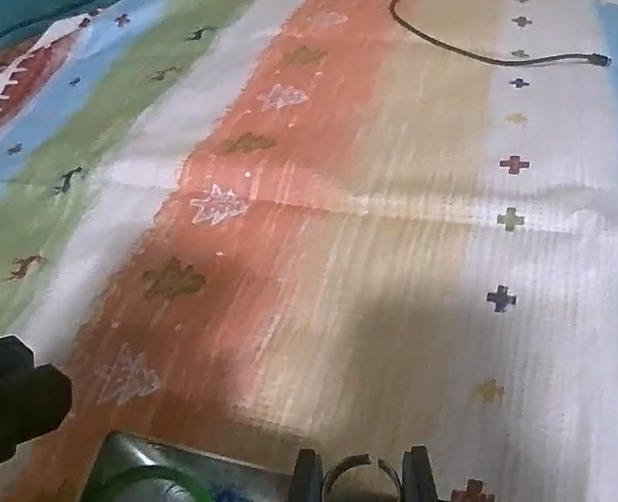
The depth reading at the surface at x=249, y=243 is 344mm.
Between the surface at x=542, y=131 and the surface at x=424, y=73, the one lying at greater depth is the surface at x=424, y=73.
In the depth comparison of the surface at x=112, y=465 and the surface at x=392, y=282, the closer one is the surface at x=112, y=465.
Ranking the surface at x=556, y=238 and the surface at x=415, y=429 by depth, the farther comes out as the surface at x=556, y=238.
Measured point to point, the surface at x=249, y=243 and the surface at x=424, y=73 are 223mm apart.
